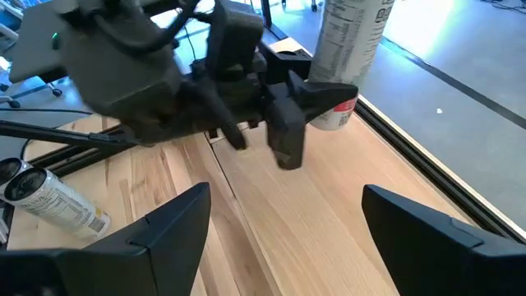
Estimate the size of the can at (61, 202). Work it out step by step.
Real size ≈ 15.9 cm
Endpoints: (13, 179), (109, 226)
Size in the image = sqrt((109 - 13)^2 + (226 - 179)^2) = 107 px
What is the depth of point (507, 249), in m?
0.058
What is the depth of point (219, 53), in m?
0.218
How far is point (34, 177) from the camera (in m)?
0.374
